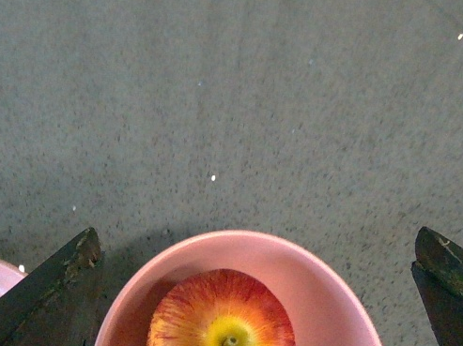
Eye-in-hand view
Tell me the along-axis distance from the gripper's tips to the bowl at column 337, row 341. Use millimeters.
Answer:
About 36mm
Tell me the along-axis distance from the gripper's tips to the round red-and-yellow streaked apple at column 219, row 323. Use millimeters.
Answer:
About 27mm
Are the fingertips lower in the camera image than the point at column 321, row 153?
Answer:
Yes
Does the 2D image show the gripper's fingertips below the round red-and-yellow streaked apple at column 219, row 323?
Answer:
No
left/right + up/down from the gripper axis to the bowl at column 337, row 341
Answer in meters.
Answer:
Right by 0.050m and down by 0.103m
